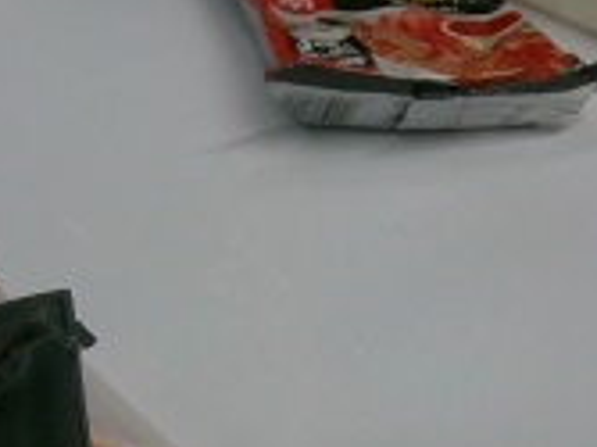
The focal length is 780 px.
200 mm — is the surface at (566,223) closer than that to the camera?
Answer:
no
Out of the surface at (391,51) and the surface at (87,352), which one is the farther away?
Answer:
surface at (391,51)
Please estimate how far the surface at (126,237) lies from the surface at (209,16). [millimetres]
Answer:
189
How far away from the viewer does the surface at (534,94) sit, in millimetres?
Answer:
321
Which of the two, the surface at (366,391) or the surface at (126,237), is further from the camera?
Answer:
surface at (126,237)
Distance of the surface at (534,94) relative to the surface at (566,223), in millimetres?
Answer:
62
